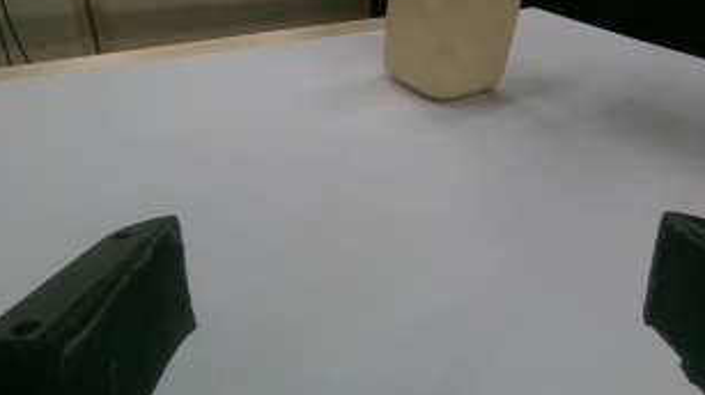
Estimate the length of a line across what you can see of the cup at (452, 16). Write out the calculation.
Real size ≈ 9.5 cm
Edge pixels: (388, 7), (513, 25)
Size in the image = √((513 − 388)² + (25 − 7)²) = 126 px
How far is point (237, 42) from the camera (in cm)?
52.0
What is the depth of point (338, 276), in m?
0.220
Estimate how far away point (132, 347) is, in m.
0.073
